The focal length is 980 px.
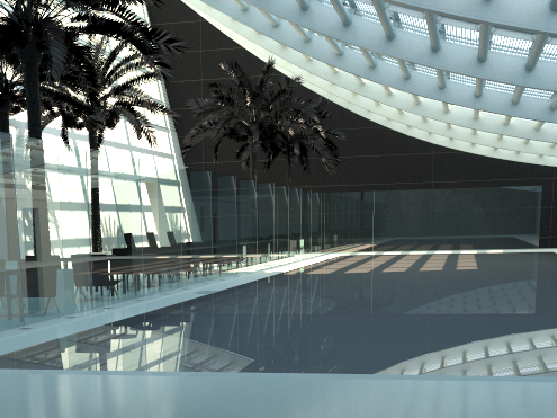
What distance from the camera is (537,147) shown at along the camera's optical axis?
39.3m

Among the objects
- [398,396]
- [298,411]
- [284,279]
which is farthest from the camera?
[284,279]

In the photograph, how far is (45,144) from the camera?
1522cm

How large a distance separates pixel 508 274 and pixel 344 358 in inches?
648

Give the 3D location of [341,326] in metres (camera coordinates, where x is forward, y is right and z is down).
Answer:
(13.72, 0.88, 1.59)

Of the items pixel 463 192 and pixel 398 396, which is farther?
pixel 463 192

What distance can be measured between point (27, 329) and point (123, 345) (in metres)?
2.31

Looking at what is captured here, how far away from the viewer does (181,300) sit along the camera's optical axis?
1905 centimetres

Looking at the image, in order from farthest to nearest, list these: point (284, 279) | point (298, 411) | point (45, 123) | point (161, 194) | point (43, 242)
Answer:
point (45, 123) > point (284, 279) > point (161, 194) > point (43, 242) > point (298, 411)

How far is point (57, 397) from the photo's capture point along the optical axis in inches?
310

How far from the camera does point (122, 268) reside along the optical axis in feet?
60.3

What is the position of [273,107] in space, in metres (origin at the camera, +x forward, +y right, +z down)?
(36.81, -0.21, -3.42)

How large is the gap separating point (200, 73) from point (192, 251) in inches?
1025

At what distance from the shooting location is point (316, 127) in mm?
37032

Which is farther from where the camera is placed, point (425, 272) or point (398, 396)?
point (425, 272)

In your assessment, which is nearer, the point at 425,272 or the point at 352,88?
the point at 425,272

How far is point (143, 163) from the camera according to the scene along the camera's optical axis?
19.9 meters

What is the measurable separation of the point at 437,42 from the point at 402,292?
4.82 metres

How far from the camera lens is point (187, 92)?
4853 cm

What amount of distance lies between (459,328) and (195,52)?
36.8m

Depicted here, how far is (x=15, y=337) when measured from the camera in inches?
500

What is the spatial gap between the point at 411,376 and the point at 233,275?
61.0 feet

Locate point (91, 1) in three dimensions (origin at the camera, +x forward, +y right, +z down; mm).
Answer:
(15888, -2841, -3029)
